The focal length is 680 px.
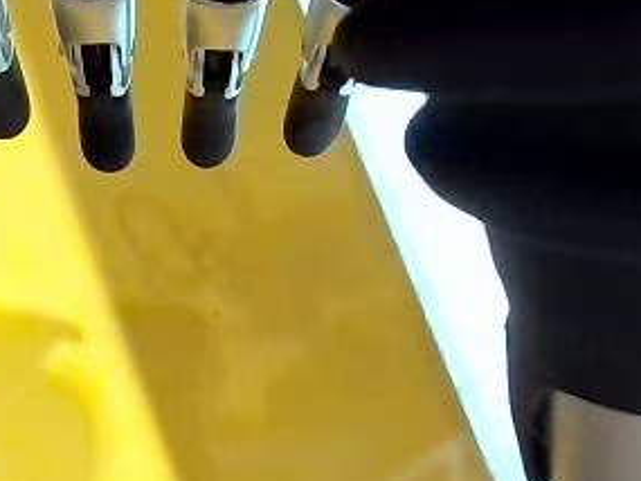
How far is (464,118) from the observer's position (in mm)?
63

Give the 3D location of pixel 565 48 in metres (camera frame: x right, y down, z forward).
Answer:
(0.017, -0.014, 0.051)

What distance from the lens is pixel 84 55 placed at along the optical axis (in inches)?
5.34

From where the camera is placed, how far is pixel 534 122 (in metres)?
0.06

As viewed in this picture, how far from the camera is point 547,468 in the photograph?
82 millimetres

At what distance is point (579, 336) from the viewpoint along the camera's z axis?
0.221ft

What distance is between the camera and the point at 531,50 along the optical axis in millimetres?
52

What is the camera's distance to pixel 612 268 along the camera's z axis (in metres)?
0.06

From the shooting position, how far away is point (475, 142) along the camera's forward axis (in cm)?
6.3

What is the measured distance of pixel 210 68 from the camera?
0.462 feet
